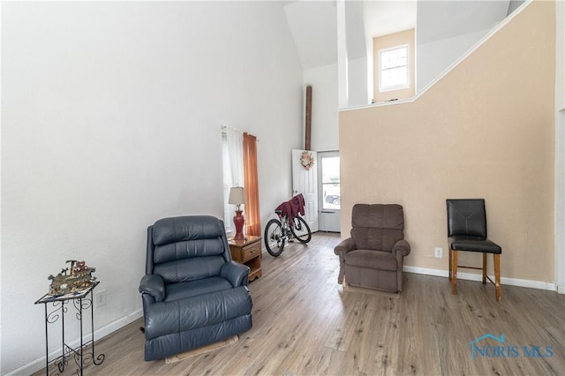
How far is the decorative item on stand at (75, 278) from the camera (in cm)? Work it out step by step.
Opposite edges: (50, 282), (95, 269)
Real span ≈ 34.9 cm
Span in pixels = √((95 - 50)² + (282 - 269)²) = 47 px
Focal length ≈ 250 px
Distance = focal length · real span / span in pixels = 250 · 34.9 / 47 = 185.6 cm
